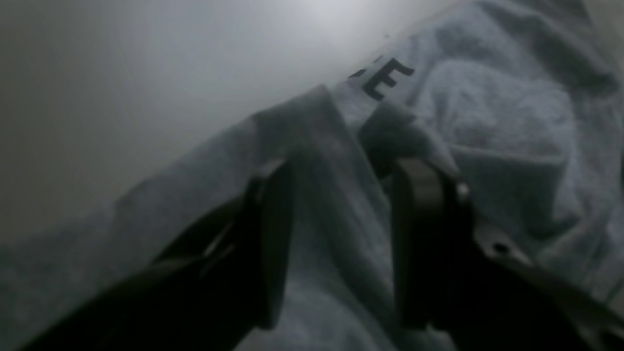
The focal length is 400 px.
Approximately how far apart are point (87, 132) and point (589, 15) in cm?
34.9

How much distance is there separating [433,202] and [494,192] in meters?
0.162

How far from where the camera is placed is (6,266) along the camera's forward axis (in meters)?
0.168

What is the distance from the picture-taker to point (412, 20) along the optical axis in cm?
26.8

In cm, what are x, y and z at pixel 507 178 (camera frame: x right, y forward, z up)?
(11.6, 22.5, -0.2)

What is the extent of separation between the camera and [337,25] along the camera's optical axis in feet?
0.819

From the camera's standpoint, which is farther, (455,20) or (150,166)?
(455,20)

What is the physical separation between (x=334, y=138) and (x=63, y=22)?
0.141 m

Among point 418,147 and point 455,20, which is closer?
point 418,147

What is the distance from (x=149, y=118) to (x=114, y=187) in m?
0.037

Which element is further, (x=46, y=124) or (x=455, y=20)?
(x=455, y=20)

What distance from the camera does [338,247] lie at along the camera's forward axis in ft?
0.617

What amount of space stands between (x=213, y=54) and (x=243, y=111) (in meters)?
0.035

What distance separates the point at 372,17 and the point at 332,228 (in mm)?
147

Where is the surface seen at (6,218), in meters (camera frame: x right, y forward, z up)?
(-0.124, 0.174, -0.018)

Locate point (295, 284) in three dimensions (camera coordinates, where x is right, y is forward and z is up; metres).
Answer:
(-0.007, 0.186, -0.052)

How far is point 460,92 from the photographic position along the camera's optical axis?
0.833ft

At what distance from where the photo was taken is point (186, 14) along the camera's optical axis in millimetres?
225

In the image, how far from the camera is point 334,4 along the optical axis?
0.833 ft

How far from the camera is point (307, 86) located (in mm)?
230

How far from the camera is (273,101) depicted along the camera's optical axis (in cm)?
22.2
